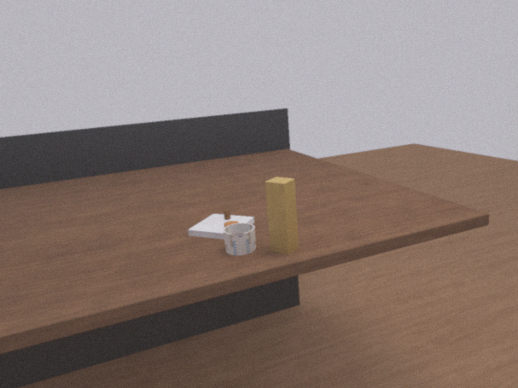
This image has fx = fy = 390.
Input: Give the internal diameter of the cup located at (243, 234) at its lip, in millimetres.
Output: 60
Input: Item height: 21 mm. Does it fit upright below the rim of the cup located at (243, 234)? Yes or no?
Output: yes
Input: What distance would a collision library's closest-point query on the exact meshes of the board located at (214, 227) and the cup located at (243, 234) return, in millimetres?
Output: 23
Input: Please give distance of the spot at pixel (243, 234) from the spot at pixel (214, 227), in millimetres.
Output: 154
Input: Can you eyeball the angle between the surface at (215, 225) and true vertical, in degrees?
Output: 90
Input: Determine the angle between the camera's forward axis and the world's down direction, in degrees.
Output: 74
